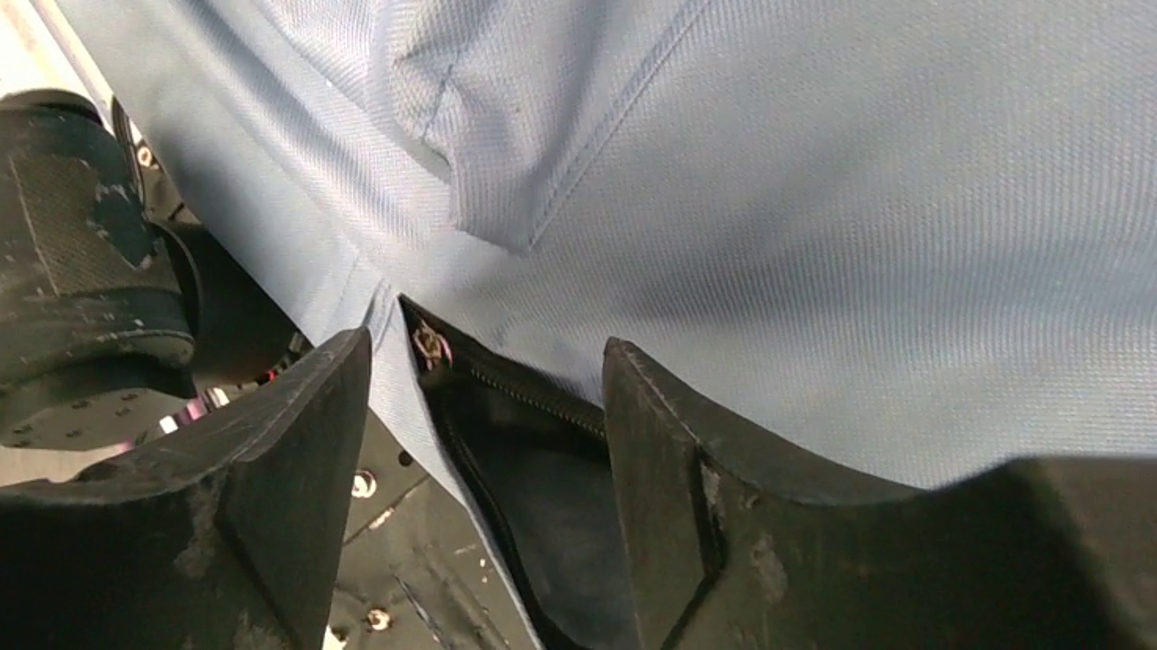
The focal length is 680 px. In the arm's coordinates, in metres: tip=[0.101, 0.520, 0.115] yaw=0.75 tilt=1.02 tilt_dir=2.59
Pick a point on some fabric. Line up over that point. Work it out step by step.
Fabric: pixel (743, 131)
Where the gripper would land: (521, 349)
Gap right in the image ≈ 0.054 m
Gap up in the image ≈ 0.046 m
Image right, in the arm's axes = (cos(yaw), sin(yaw)) = (cos(0.75), sin(0.75)) = (0.732, 0.682)
Image up, in the arm's axes = (-sin(yaw), cos(yaw)) = (-0.682, 0.732)
Move = gap right · image right + gap up · image up = 0.054 · (0.732, 0.682) + 0.046 · (-0.682, 0.732) = (0.008, 0.071) m
New position = tip + move = (0.101, 0.520) + (0.008, 0.071) = (0.109, 0.591) m
Length of the move = √(0.008² + 0.071²) = 0.071 m
Lined up before moving (within 0.02 m)? 0.071 ≥ 0.02, so no
